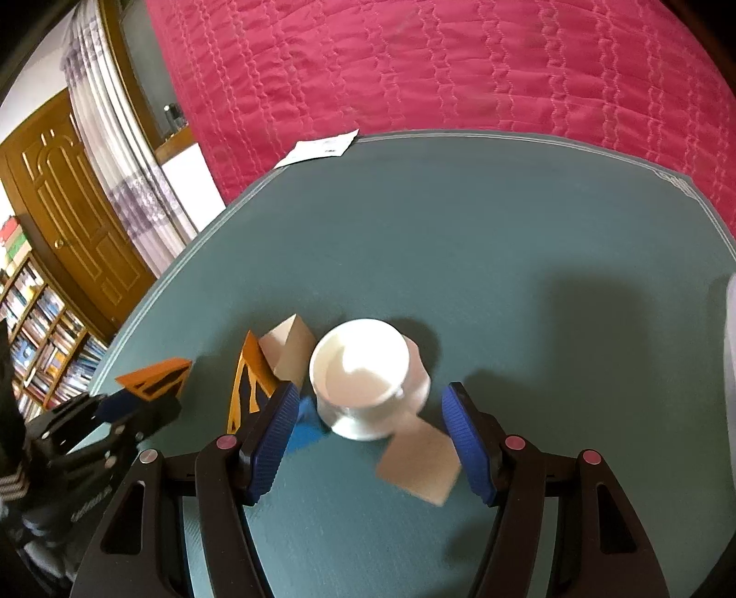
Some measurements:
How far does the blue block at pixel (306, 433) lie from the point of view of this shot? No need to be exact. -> 13cm or so.
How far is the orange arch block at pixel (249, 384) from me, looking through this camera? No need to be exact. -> Somewhere near 13cm.
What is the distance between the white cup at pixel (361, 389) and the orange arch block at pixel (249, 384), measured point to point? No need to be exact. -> Just about 5cm.
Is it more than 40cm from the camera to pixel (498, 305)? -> No.
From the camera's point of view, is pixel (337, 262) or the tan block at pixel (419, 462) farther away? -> The farther one is pixel (337, 262).
